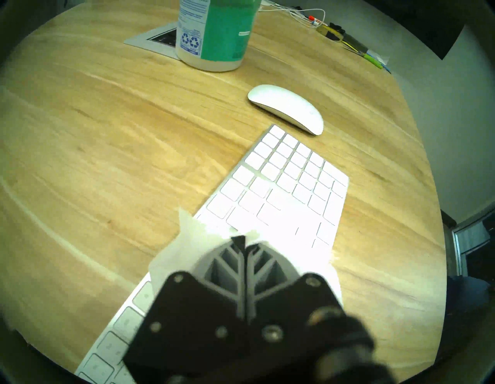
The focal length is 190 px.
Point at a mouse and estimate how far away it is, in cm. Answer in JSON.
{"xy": [287, 107], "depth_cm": 23.5}
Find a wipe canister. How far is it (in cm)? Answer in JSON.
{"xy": [217, 35], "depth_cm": 21.5}
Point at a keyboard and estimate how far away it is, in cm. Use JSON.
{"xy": [289, 184], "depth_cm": 18.4}
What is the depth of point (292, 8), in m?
0.766
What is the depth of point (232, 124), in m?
0.216
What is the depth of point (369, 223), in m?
0.198
